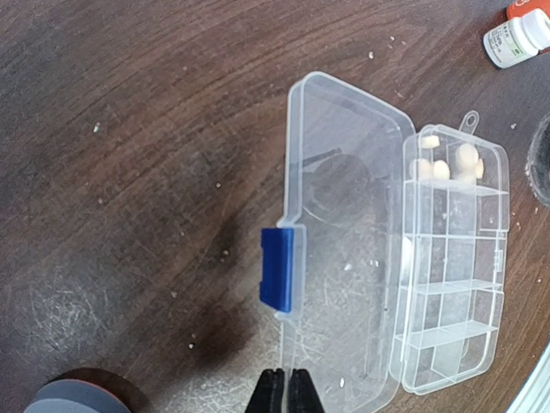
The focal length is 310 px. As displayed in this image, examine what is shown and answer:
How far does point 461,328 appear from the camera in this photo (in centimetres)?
13.6

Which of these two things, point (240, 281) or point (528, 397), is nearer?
point (240, 281)

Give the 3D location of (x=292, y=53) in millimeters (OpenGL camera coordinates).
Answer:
(8, 69, -129)

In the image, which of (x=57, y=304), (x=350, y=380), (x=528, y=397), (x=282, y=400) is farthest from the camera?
(x=528, y=397)

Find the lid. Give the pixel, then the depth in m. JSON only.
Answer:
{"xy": [348, 175], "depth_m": 0.128}

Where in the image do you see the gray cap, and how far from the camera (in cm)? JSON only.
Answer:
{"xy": [74, 412], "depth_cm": 8.0}

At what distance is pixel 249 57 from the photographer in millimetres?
124

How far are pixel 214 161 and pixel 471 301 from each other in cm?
15.2

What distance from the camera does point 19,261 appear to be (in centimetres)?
9.4

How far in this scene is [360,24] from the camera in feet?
0.460

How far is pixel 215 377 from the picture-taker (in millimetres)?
113

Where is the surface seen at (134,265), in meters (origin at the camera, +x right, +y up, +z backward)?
(-0.053, -0.022, -0.108)

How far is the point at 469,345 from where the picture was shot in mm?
144

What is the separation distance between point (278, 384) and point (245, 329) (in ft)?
0.137

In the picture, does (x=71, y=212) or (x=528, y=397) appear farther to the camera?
(x=528, y=397)

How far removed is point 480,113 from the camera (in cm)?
16.1

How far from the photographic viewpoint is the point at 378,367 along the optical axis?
12.9 centimetres

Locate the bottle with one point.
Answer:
(535, 171)

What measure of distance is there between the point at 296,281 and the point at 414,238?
0.217 feet

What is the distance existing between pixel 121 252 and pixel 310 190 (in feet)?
0.250

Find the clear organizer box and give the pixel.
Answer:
[450, 259]
